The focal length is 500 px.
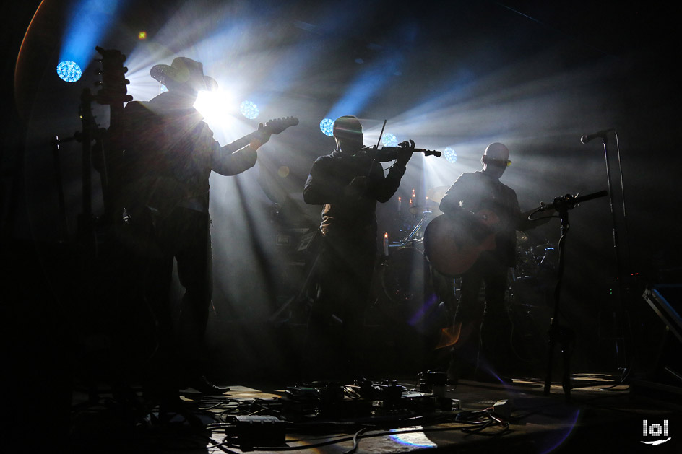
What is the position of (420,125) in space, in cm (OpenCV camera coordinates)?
(148, -189, 938)

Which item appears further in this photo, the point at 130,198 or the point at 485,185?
the point at 485,185

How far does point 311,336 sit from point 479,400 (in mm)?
1152

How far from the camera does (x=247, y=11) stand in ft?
20.6

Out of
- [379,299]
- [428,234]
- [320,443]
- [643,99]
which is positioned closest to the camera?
[320,443]

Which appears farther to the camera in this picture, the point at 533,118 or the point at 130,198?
the point at 533,118

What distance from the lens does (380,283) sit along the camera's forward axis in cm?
609

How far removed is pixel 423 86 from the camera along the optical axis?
8.54 metres

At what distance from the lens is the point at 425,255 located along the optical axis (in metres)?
5.15

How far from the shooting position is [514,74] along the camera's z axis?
7672 mm

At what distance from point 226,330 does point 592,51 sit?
6.14 meters

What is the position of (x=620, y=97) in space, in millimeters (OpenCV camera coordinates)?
(4121, -1914, 7387)

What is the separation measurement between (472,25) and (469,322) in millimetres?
4307

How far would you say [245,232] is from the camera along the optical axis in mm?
6430

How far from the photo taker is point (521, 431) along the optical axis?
207cm

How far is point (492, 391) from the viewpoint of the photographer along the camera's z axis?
3.40m

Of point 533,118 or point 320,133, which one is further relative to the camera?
point 320,133

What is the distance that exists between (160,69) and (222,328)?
2.42 m

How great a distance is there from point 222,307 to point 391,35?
171 inches

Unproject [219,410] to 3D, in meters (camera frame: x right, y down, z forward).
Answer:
(-0.63, 0.95, 2.60)

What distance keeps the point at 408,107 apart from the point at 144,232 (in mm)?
7615

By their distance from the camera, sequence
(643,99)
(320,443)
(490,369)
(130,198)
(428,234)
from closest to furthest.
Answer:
(320,443) → (130,198) → (490,369) → (428,234) → (643,99)

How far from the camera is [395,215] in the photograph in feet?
31.7
